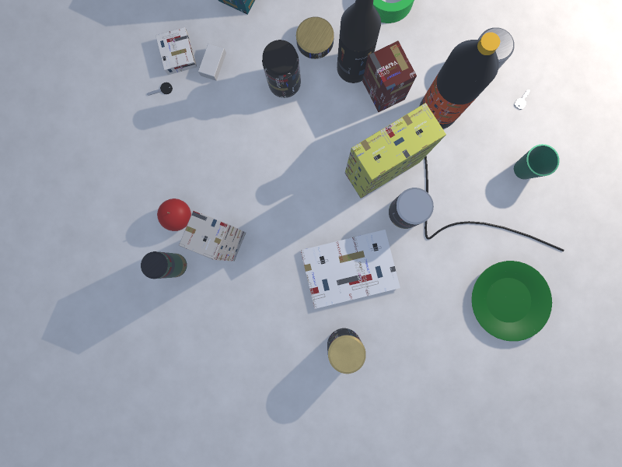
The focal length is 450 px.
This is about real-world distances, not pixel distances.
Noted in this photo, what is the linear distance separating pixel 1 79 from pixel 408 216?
3.211 ft

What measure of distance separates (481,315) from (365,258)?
0.913 ft

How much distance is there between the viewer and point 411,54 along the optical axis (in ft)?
3.357

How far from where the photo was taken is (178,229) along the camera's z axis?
3.167 feet

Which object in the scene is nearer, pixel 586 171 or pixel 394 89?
pixel 394 89

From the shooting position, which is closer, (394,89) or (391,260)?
(394,89)

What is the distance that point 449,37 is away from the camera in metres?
1.024

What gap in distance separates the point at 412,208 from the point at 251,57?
0.510 metres

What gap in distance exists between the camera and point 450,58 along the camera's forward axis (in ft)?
2.550

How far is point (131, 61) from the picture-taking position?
1.035 meters

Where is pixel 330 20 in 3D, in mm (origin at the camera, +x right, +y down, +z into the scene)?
(46, -491, 1033)

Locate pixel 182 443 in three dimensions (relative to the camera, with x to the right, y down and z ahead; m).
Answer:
(-0.279, 0.454, 0.968)

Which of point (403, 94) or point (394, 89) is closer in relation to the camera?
point (394, 89)

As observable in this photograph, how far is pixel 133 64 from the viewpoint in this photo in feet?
3.393

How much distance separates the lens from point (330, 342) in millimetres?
907

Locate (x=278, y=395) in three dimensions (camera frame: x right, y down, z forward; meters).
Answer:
(-0.070, 0.351, 0.972)

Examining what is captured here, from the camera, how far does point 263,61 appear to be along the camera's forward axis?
895 mm

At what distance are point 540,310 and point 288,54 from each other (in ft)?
2.481

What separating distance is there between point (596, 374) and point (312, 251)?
666 millimetres

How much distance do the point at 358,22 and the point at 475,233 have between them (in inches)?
19.87

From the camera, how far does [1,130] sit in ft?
3.375
